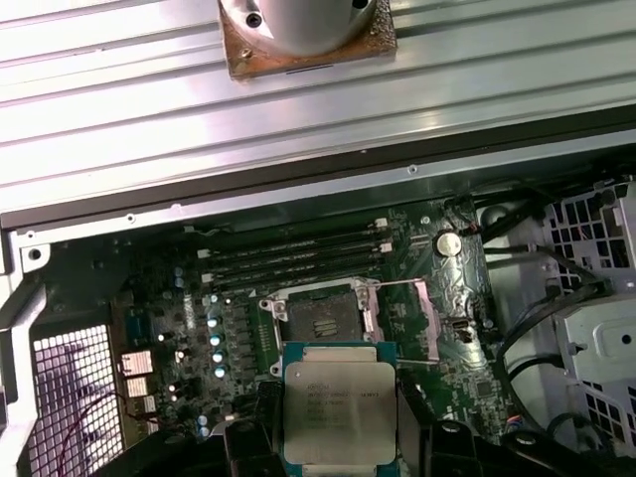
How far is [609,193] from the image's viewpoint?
0.858 feet

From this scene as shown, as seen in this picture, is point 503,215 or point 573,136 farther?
point 503,215

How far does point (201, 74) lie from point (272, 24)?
8.9cm

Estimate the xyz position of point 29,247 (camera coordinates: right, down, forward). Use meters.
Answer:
(-0.140, 0.003, 0.191)

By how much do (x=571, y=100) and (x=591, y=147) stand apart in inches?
8.55

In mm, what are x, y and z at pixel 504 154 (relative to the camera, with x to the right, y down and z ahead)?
(90, -42, 187)

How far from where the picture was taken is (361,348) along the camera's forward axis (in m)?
0.16

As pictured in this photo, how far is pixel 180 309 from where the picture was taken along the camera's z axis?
1.095ft

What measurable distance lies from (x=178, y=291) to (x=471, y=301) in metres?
0.25

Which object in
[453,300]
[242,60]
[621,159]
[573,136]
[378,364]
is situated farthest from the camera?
[242,60]

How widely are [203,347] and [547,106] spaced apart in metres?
0.37

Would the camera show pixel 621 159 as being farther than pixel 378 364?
Yes

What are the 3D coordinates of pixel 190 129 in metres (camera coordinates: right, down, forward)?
(-0.117, -0.106, 0.368)

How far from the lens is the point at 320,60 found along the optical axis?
14.14 inches

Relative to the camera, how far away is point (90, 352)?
0.898 ft

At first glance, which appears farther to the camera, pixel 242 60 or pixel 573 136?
pixel 242 60

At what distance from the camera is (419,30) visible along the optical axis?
36.9cm

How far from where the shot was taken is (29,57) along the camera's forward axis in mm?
374

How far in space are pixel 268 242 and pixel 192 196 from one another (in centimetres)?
14.9

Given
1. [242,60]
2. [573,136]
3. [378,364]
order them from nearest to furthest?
[378,364], [573,136], [242,60]

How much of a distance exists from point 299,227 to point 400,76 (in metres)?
0.17

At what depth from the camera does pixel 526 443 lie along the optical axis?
10.4 centimetres

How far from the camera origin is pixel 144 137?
0.37m
